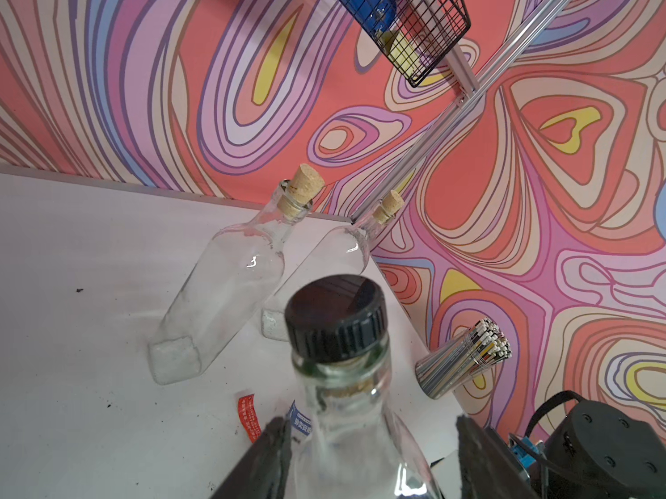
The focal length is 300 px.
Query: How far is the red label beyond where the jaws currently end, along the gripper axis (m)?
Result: Around 0.197 m.
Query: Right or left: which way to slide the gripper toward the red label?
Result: Left.
